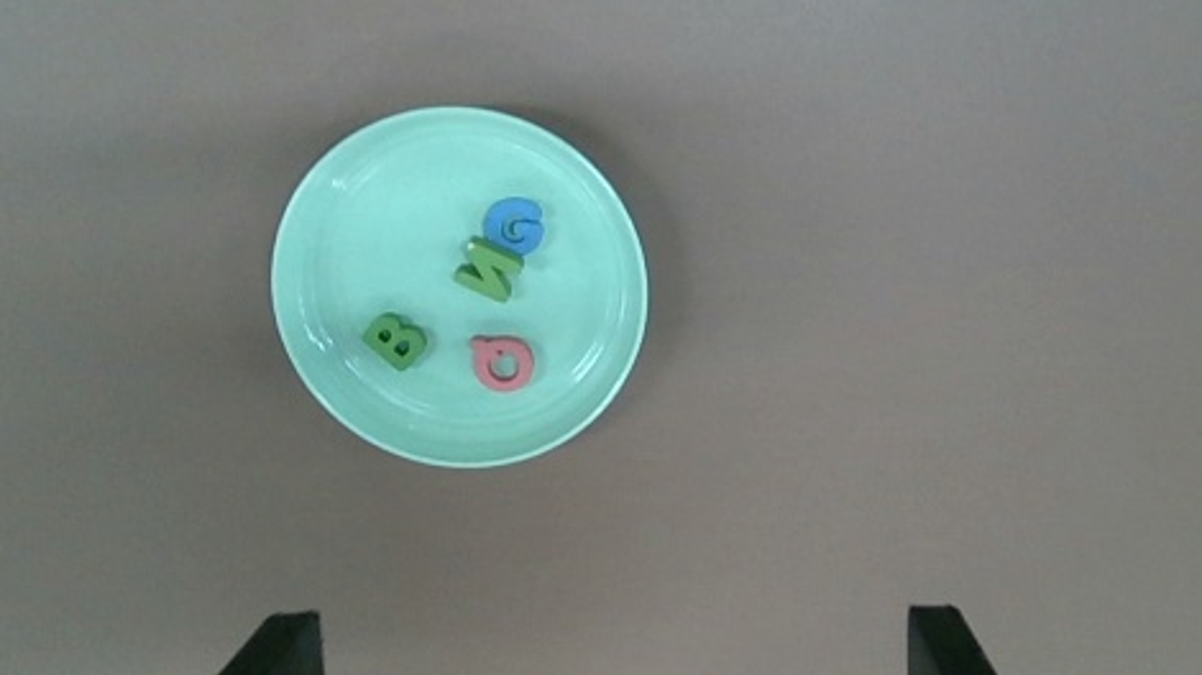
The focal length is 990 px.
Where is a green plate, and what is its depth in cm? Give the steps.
Position in the image: (382, 221)
Endpoints: (272, 287), (645, 287)
Size in pixels = 645 - 272 = 373 px
True size: about 19.8 cm
Distance = focal length * true size / size in pixels = 990 * 19.8 / 373 = 52.6 cm
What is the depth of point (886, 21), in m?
0.523
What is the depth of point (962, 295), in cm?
56.0
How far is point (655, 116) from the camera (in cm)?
53.1
